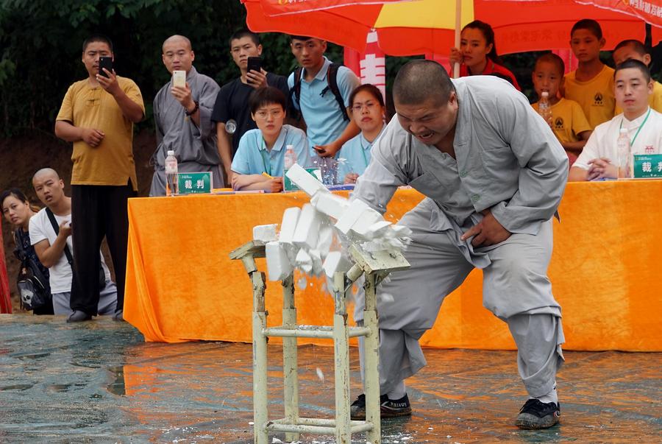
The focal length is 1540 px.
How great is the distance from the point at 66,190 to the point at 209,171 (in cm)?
1032

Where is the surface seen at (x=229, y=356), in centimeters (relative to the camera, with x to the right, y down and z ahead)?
(-54, 71, 810)

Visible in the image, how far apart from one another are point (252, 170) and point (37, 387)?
2712mm

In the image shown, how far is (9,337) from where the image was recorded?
967 cm

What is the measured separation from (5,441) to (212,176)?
14.7 ft

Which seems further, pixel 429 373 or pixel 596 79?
pixel 596 79

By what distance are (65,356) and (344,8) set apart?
3.23m

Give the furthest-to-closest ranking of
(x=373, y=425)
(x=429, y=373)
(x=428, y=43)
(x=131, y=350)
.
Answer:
(x=428, y=43)
(x=131, y=350)
(x=429, y=373)
(x=373, y=425)

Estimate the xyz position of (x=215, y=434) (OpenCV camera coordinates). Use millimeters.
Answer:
(-403, 737, 5358)

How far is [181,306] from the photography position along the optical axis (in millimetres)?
8937

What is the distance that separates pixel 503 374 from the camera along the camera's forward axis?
22.9ft

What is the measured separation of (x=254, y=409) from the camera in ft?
15.8

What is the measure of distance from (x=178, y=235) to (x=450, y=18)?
12.1ft

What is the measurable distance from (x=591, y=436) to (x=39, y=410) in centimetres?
226

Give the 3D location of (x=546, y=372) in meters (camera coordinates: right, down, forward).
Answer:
(0.74, 0.52, 5.29)

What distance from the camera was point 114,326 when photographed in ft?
32.9

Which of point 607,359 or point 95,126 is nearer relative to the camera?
point 607,359

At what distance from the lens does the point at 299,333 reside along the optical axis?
470cm

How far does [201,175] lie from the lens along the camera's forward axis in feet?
29.1

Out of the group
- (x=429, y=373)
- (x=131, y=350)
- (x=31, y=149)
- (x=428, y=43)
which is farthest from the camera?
(x=31, y=149)

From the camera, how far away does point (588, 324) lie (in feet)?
25.1

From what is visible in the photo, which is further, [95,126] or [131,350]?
[95,126]

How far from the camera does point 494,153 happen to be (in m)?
5.25
